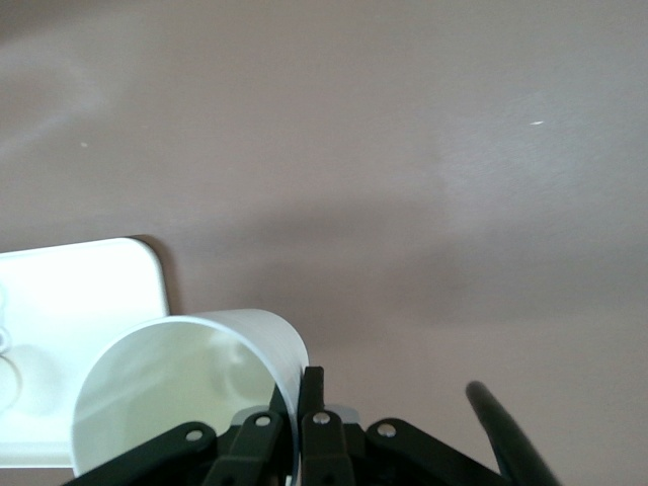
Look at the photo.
farther one between the point at (350, 299) and the point at (341, 442) - the point at (350, 299)
the point at (303, 384) depth from viewpoint - 14.9 cm
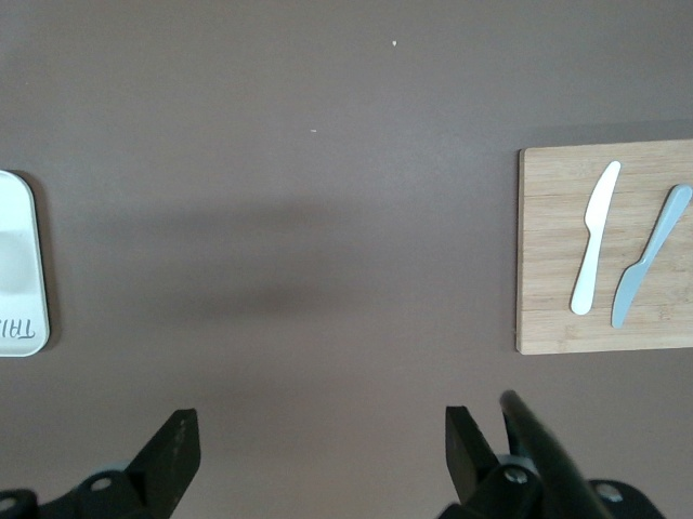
the point at (157, 292) depth from viewpoint - 49.6 cm
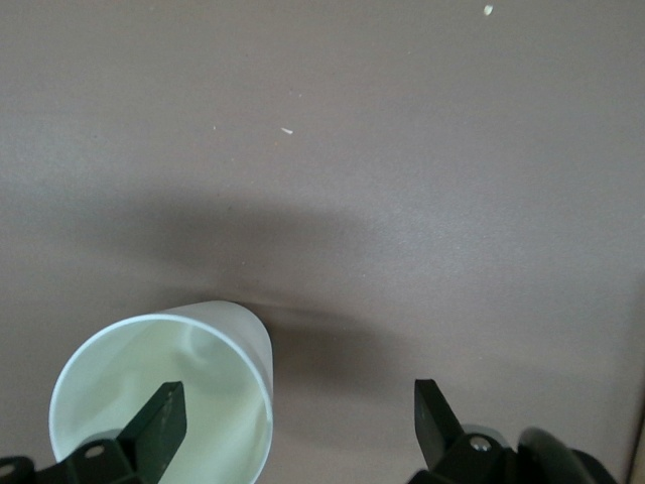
the point at (96, 262) depth from viewpoint - 21.2 cm
